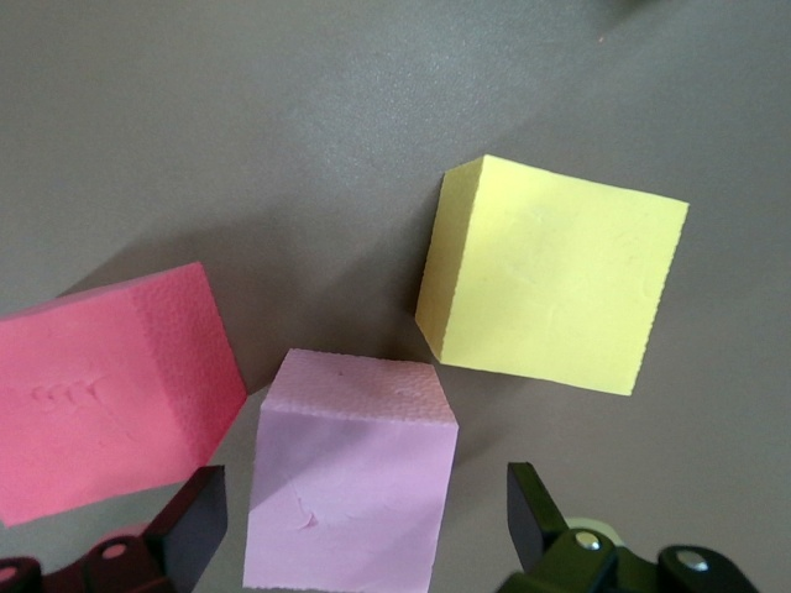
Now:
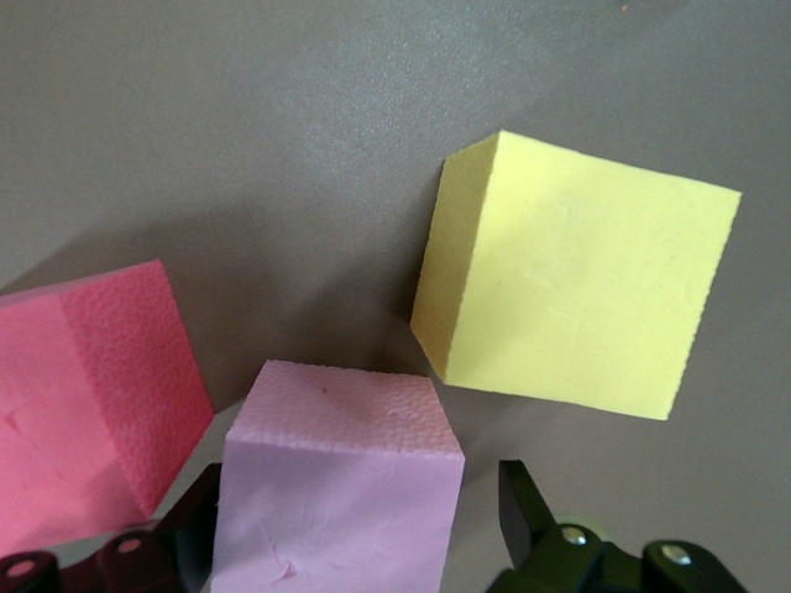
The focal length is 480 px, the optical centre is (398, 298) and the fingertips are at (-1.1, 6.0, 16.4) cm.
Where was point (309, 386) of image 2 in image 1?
[327, 369]
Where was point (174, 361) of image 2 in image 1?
[214, 348]
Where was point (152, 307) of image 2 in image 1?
[196, 301]
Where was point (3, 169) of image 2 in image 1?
[69, 186]
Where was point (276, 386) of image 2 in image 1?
[299, 369]
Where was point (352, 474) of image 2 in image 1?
[364, 438]
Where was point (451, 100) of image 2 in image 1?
[450, 122]
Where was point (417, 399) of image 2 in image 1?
[420, 381]
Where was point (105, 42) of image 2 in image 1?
[155, 78]
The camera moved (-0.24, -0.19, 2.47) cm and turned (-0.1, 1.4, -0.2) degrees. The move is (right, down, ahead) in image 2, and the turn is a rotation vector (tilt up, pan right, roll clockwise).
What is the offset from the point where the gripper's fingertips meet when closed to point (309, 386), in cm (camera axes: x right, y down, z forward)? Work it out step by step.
Same point in image 1: (327, 369)
Lens distortion: small
With the camera's turn undone = (327, 369) rotated by (0.1, -1.4, 0.2) degrees = (315, 368)
Parallax in y = 368 − 386 = -18 px
Pixels from centre = 368 − 298 = 70 px
Depth = (focal length × move down − pixels from centre × move ahead) / parallax = (480 × (-0.19) − 70 × 2.47) / (-18) = (-91.2 − 172.9) / (-18) = -264.1 / (-18) = 14.7 cm
Right of the camera = (x − centre x) × depth / focal length = (309 − 398) × 14.7 / 480 = -2.7 cm
Down from the camera = (y − centre y) × depth / focal length = (386 − 298) × 14.7 / 480 = 2.7 cm
From the fingertips = (right, down, depth) − fingertips = (-2.7, 2.7, 14.7) − (-1.1, 6.0, 16.4) = (-1.6, -3.3, -1.7) cm
Between the fingers? no
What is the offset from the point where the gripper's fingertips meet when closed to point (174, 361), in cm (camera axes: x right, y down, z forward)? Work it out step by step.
Same point in image 1: (214, 348)
Lens distortion: small
With the camera's turn undone = (214, 348) rotated by (0.1, -1.4, 0.2) degrees = (200, 347)
Parallax in x = 200 − 174 = 26 px
Pixels from centre = 200 − 398 = -198 px
Depth = (focal length × move right − pixels from centre × move ahead) / parallax = (480 × (-0.24) − (-198) × 2.47) / 26 = (-115.2 − (-489.06)) / 26 = 373.86 / 26 = 14.4 cm
Right of the camera = (x − centre x) × depth / focal length = (174 − 398) × 14.4 / 480 = -6.7 cm
Down from the camera = (y − centre y) × depth / focal length = (361 − 298) × 14.4 / 480 = 1.9 cm
From the fingertips = (right, down, depth) − fingertips = (-6.7, 1.9, 14.4) − (-1.1, 6.0, 16.4) = (-5.6, -4.1, -2.0) cm
Between the fingers? no
